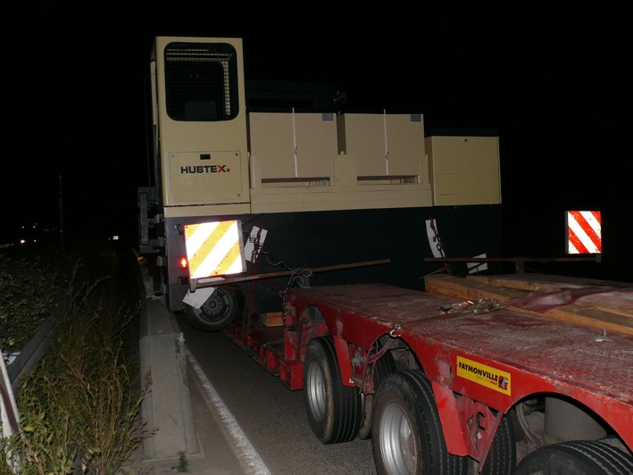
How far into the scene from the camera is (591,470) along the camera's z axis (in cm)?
233

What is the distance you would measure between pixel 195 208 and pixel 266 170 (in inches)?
37.1

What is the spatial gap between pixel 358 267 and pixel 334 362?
2.21 metres

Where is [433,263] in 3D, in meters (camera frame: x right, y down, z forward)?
(1.45, 0.33, 7.58)

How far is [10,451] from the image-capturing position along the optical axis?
3.60 metres

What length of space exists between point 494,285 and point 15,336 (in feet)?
17.5

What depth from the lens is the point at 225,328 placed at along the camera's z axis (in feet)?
26.3

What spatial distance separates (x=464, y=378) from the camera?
10.2ft

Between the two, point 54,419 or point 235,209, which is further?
point 235,209

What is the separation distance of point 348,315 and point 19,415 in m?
2.36

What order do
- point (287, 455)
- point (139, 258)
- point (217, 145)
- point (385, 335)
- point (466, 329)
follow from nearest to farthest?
point (466, 329), point (385, 335), point (287, 455), point (217, 145), point (139, 258)

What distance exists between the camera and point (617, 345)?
298cm

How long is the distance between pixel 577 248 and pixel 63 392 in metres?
5.04

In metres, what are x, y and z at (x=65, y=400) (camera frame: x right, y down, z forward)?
(-2.10, 1.37, 5.14)

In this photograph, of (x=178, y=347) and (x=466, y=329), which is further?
(x=178, y=347)

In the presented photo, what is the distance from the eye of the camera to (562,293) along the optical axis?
4.06m

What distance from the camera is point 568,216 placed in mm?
6154

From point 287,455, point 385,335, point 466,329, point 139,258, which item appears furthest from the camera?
point 139,258

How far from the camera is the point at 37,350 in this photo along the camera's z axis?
247 inches

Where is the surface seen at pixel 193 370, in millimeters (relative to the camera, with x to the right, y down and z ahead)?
(-1736, 1867, 8634)

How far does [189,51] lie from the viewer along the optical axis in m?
6.97

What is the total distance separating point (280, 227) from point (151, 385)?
7.56 ft

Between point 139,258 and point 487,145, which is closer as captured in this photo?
point 487,145
